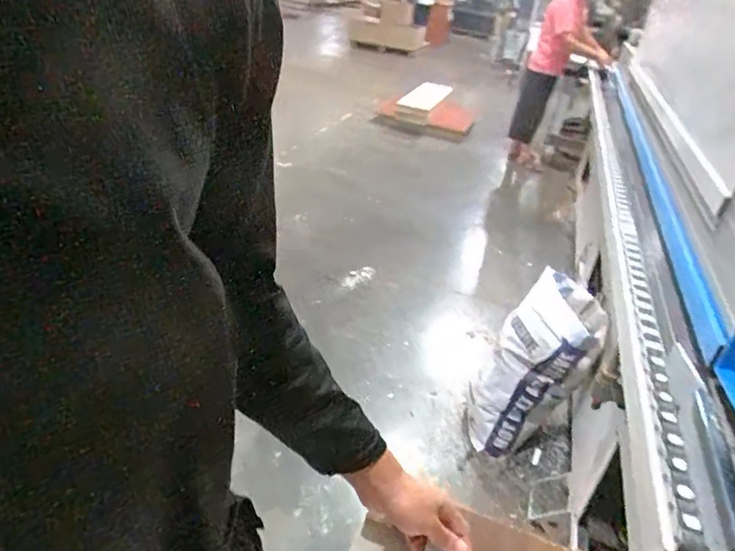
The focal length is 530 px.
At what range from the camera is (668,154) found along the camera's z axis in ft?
5.362

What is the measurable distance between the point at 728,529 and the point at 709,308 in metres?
0.453

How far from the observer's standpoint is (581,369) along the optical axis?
5.265ft

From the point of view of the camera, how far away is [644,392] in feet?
2.977

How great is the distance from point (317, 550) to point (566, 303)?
1092 mm

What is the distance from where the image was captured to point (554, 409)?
6.316ft

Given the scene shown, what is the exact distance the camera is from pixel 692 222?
1.235 m

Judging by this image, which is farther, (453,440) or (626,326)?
(453,440)

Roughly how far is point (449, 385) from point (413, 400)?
0.651 feet

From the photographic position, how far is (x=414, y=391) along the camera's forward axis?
2044 mm

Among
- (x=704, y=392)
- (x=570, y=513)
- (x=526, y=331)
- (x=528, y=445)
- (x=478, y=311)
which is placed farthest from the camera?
(x=478, y=311)

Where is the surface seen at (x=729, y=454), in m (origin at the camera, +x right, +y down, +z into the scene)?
(0.550, 0.271, 0.775)

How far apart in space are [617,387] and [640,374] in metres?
0.270

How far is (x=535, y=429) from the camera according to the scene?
1948 millimetres

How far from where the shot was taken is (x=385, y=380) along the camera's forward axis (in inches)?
83.92

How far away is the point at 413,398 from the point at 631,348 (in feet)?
3.536

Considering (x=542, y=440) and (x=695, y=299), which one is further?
(x=542, y=440)

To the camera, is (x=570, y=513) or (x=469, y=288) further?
(x=469, y=288)

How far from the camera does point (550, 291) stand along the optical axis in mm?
1812

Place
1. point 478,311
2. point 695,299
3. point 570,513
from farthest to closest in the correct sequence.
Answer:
point 478,311 → point 570,513 → point 695,299

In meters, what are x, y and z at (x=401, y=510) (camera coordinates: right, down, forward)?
(0.038, 0.256, 0.577)

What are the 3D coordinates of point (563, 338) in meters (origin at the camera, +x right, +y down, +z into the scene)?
(0.626, 0.201, 1.649)

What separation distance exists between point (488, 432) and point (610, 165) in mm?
1095
